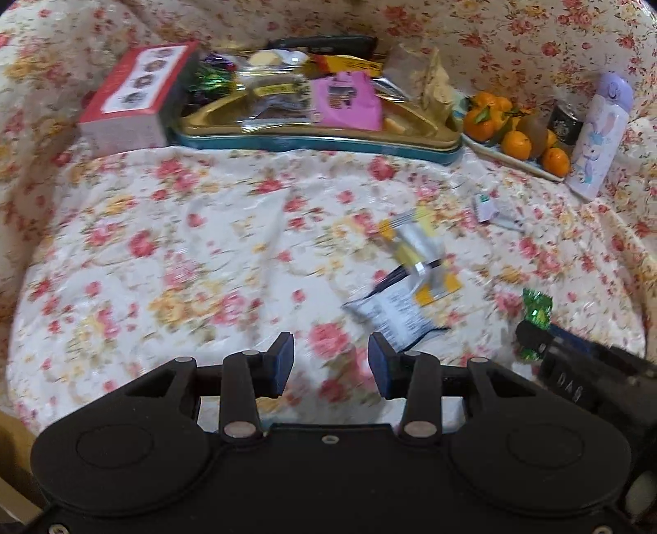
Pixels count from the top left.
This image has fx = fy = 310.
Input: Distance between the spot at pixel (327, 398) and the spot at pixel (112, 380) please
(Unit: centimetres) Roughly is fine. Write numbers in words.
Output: Fifteen centimetres
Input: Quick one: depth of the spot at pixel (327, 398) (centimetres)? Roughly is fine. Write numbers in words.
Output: Nineteen centimetres
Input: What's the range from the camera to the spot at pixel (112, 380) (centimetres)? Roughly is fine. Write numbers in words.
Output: Seventeen centimetres
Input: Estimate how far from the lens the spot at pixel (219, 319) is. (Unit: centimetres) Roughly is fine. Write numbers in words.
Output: Twenty centimetres
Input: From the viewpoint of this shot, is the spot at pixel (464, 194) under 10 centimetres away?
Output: No
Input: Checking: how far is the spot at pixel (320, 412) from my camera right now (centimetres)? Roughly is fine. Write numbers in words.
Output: Eighteen centimetres
